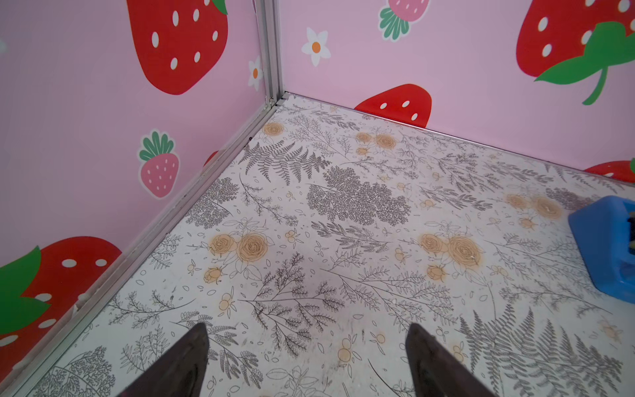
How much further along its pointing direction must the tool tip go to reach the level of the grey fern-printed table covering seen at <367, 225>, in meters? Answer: It's 0.196 meters.
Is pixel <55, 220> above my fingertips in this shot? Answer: Yes.
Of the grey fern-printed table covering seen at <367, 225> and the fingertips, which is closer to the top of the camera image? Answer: The grey fern-printed table covering seen at <367, 225> is closer to the top edge than the fingertips.
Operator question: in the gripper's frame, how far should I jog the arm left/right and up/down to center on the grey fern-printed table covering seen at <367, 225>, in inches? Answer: Go 3.0 inches right and 2.8 inches down.
